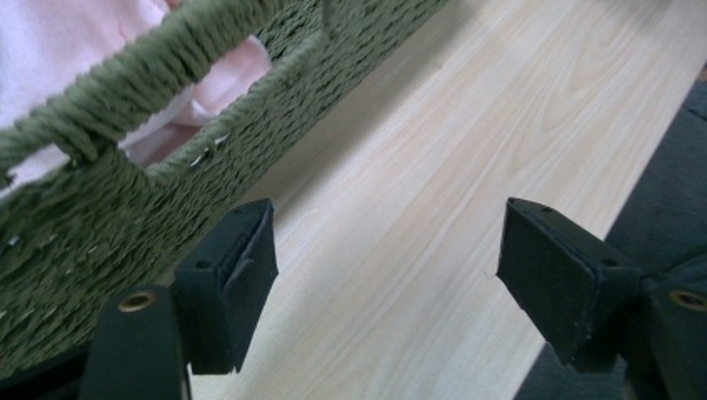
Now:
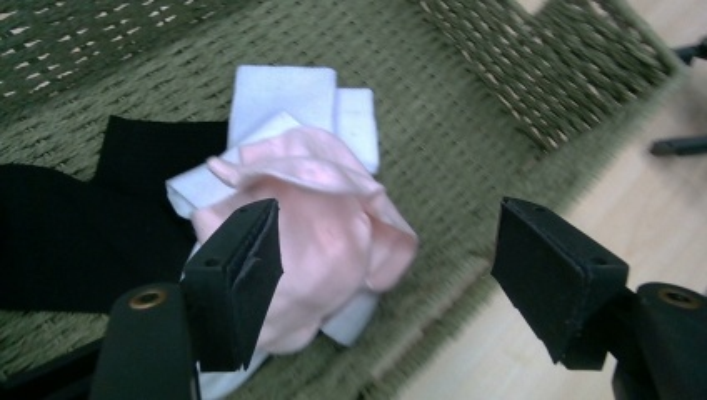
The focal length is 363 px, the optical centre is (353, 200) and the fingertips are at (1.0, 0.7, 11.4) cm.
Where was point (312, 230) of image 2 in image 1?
[98, 35]
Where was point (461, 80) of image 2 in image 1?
out of view
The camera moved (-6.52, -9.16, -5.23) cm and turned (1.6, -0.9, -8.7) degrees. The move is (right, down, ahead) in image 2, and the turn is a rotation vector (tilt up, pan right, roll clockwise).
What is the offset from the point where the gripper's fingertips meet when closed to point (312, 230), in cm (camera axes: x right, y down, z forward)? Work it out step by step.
In image 1: (98, 35)
Lens distortion: small
Without the rotation = (98, 35) rotated by (-1.6, 0.9, 8.7) degrees = (136, 13)
Parallax in y = 13 − 230 = -217 px
Pixels from centre = 13 − 200 = -187 px
Depth = (focal length × move down − pixels from centre × move ahead) ÷ parallax = (363 × (-9.16) − (-187) × (-5.23)) ÷ (-217) = (-3325.08 − 978.01) ÷ (-217) = -4303.09 ÷ (-217) = 19.8 cm
Right of the camera = (x − centre x) × depth ÷ focal length = (312 − 353) × 19.8 ÷ 363 = -2.2 cm
Down from the camera = (y − centre y) × depth ÷ focal length = (230 − 200) × 19.8 ÷ 363 = 1.6 cm
From the fingertips = (right, down, depth) − fingertips = (-2.2, 1.6, 19.8) − (1.0, 0.7, 11.4) = (-3.2, 0.9, 8.4) cm
Would closing now pinch that exact spot? no
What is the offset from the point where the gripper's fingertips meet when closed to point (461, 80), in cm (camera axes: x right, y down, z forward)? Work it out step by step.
In image 1: out of view, so can't triangulate
Depth by eye ≈ 30.3 cm
Right of the camera = (x − centre x) × depth ÷ focal length = (461 − 353) × 30.3 ÷ 363 = 9.0 cm
Down from the camera = (y − centre y) × depth ÷ focal length = (80 − 200) × 30.3 ÷ 363 = -10.0 cm
From the fingertips = (right, down, depth) − fingertips = (9.0, -10.0, 30.3) − (1.0, 0.7, 11.4) = (8.0, -10.7, 18.9) cm
Would closing now pinch that exact spot? no
